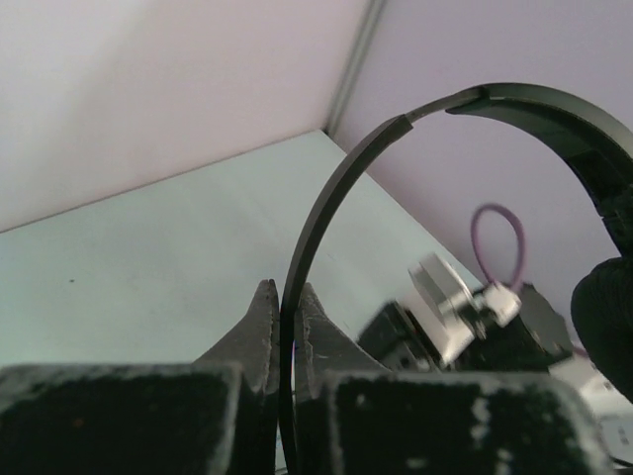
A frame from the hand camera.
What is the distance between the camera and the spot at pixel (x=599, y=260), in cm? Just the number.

75.8

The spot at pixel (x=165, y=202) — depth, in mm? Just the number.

789

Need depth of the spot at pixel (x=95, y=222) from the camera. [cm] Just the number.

71.9

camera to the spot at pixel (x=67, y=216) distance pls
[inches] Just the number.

28.0

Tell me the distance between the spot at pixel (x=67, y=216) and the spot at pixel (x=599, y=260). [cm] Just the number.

92.7

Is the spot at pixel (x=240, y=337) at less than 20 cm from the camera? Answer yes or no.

yes

